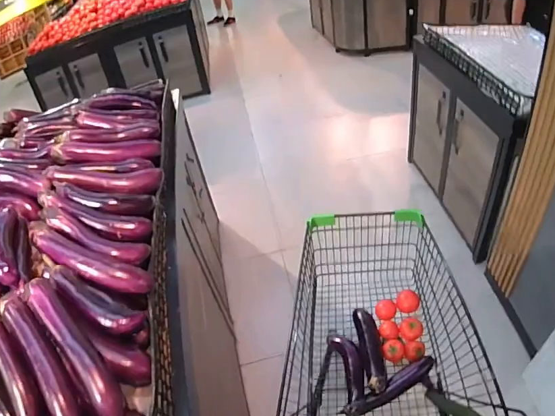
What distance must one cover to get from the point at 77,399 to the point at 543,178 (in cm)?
147.5

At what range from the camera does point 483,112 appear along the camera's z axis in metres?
1.502

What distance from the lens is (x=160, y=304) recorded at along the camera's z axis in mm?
902

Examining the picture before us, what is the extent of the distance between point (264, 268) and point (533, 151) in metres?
1.334

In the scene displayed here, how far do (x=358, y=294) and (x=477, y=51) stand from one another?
4.307ft

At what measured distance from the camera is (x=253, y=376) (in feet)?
5.350

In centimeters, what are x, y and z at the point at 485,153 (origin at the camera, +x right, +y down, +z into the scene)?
(85.2, -25.1, 156.5)

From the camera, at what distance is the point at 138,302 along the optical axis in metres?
0.825

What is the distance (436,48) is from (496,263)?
102.7cm

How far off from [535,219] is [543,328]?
433 millimetres

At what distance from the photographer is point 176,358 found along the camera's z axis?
0.852m

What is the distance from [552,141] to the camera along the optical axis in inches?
44.10

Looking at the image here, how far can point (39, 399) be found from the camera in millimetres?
626

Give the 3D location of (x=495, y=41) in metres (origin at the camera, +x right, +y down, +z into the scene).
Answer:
(1.106, -0.922, 1.847)

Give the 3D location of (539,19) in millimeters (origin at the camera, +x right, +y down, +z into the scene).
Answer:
(1397, -1115, 1803)

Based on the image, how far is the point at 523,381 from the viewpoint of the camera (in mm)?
1414

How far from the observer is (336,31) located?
344.5cm
